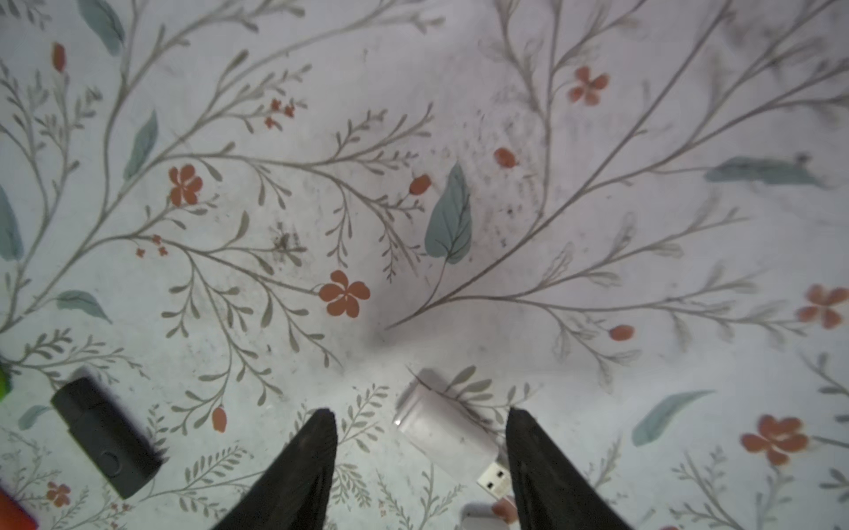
Tell me the along-axis distance from the gripper's tips to the short white plastic usb drive near (442,431).
15 millimeters
what correction lines the end effector up with the short white plastic usb drive near (442,431)? horizontal and vertical
1: right by 8 millimeters, up by 23 millimeters
2: right by 8 millimeters, down by 23 millimeters
2
